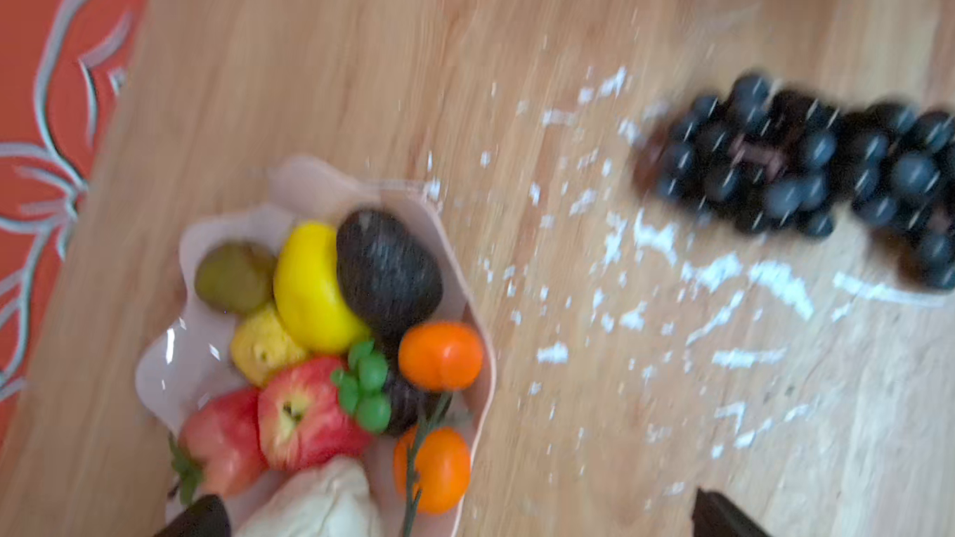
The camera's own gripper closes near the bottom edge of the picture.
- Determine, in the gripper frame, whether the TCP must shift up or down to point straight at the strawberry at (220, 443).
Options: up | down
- down
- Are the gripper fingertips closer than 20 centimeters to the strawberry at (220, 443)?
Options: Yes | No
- No
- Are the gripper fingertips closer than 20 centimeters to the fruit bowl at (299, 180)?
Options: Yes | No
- No
